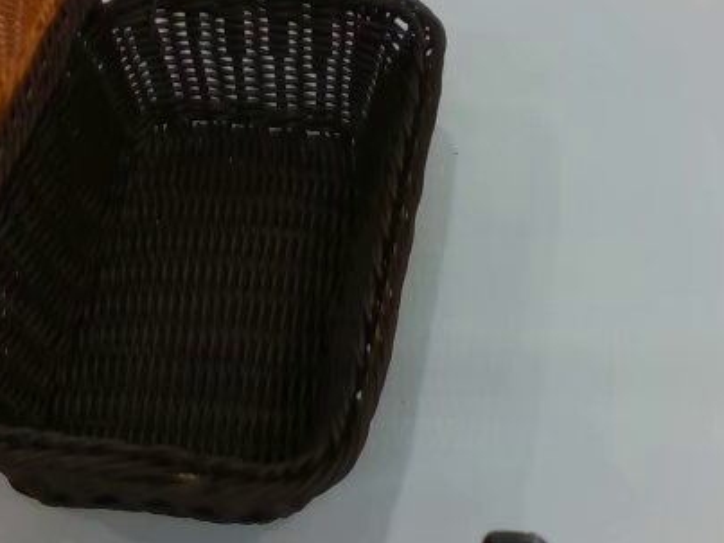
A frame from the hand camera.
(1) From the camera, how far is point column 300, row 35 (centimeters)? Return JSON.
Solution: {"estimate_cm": 61.9}
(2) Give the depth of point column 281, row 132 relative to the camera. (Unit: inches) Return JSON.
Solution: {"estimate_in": 25.8}
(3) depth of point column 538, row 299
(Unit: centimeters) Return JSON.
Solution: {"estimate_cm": 56.2}
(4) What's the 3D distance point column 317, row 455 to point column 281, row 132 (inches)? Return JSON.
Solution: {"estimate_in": 10.9}
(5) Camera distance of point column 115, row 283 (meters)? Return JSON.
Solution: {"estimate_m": 0.589}
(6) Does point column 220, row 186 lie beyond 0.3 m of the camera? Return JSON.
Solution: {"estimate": true}
